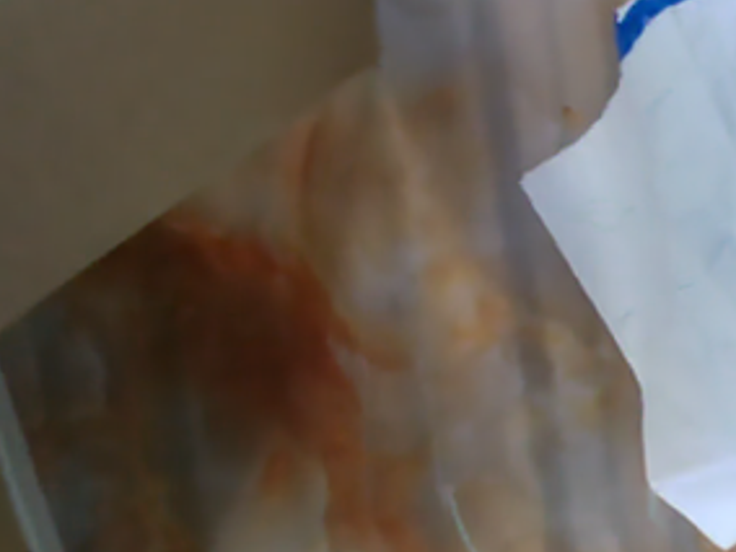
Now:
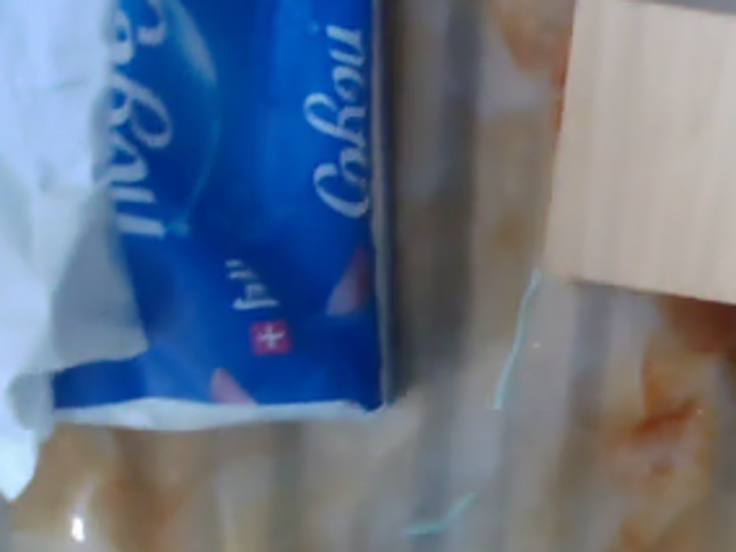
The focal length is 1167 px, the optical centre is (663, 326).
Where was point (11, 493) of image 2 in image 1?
[728, 542]
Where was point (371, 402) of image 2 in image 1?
out of view
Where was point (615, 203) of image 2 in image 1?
out of view
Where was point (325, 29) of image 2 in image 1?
out of view
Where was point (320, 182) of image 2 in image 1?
out of view
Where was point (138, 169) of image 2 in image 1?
out of view
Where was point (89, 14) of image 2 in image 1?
out of view
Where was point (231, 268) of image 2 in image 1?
out of view
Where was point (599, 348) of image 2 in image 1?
out of view
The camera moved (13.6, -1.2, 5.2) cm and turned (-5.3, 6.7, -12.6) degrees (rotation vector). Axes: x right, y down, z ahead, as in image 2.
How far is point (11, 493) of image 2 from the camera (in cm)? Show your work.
Same point in image 1: (728, 542)
Lens distortion: small
With the camera's turn undone = (728, 542) rotated by (5.3, -6.7, 12.6) degrees = (556, 427)
Shift in x = 556 - 11 = 545 px
Pixels from centre = 556 - 663 = -107 px
Depth = (focal length * move right - pixels from centre * move ahead) / shift = (1167 * 13.6 - (-107) * 5.2) / 545 = (15871.2 - (-556.4)) / 545 = 16427.6 / 545 = 30.1 cm
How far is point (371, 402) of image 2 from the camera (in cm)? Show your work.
Same point in image 1: out of view, so can't triangulate
Estimated depth: about 29.4 cm
